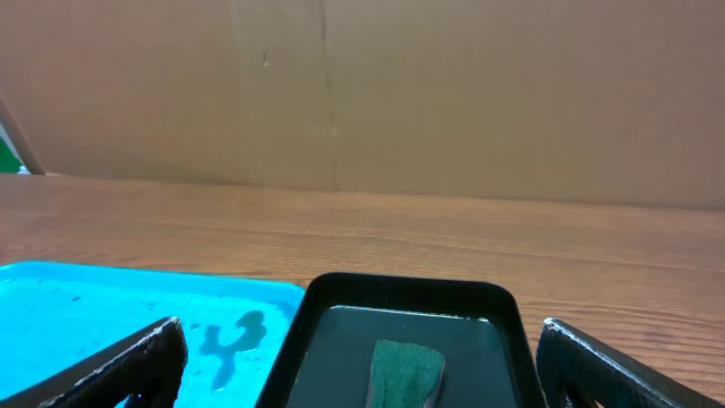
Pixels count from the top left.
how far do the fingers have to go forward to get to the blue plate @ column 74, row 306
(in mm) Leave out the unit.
235
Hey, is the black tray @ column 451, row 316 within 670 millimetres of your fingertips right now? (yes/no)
Yes
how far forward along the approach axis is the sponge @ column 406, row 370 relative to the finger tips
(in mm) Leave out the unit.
127
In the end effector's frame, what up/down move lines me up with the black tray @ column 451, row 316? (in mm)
175 down
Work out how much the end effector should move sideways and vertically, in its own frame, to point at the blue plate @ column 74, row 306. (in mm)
308 to the left / 193 down
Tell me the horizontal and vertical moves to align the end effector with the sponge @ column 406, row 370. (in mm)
34 to the right / 158 down
